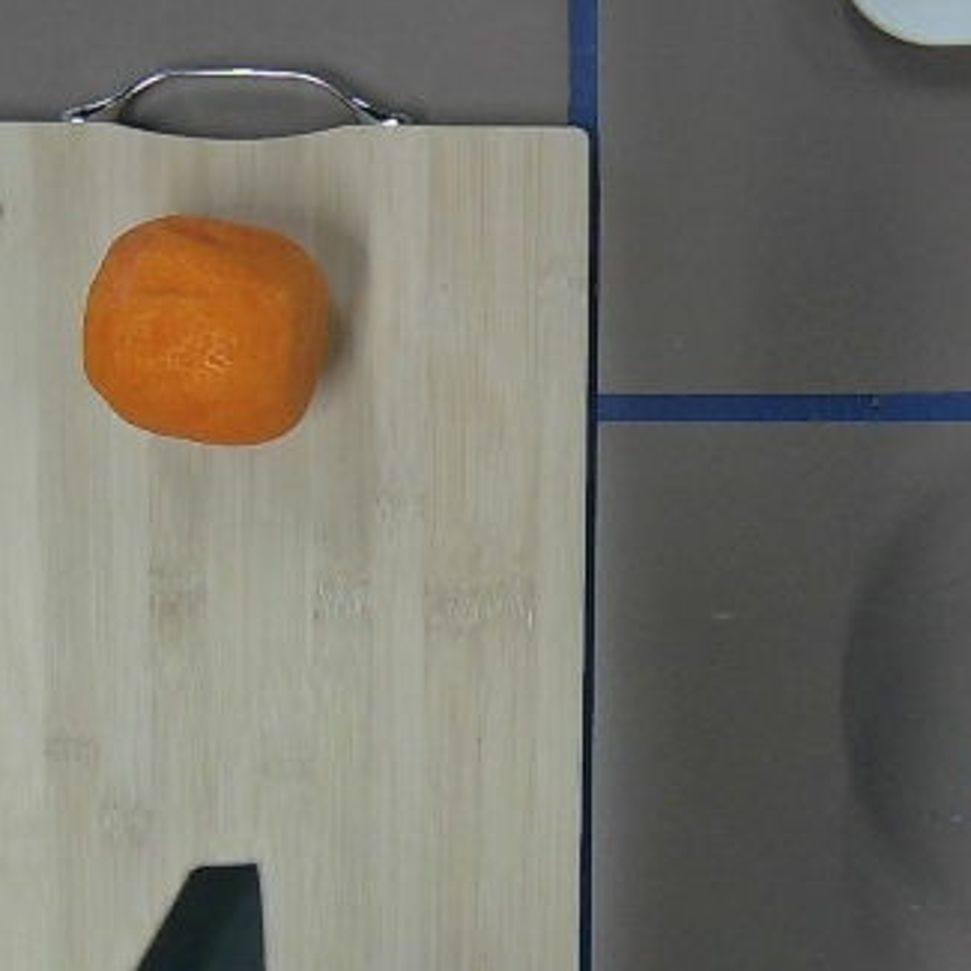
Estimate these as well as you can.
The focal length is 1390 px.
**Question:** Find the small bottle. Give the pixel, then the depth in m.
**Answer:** I don't see a small bottle.

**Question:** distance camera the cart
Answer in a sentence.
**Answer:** There isn't a cart in this view.

